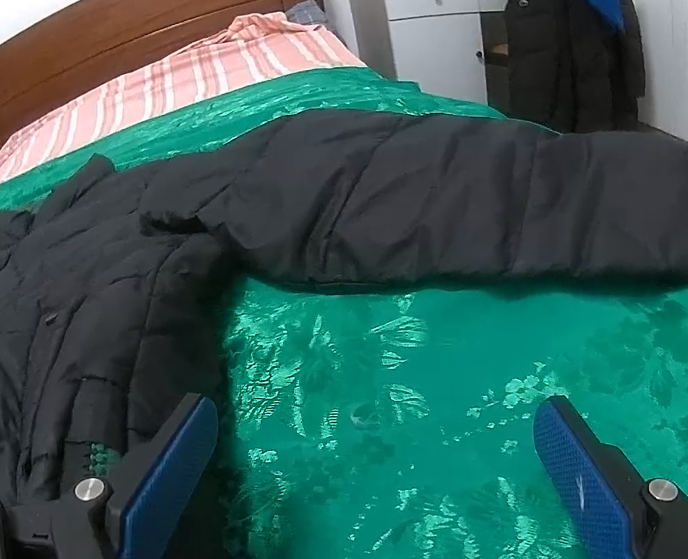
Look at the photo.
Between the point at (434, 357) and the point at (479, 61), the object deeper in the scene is the point at (479, 61).
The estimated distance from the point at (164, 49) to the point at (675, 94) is 2.5 m.
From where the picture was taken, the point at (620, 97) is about 1.6 m away.
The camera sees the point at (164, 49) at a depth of 1.6 m.
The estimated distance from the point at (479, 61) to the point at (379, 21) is 0.5 m.
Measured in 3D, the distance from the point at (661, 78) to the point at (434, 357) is 2.5 m.
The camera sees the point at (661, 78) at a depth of 1.6 m.
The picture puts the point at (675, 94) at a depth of 1.6 m.
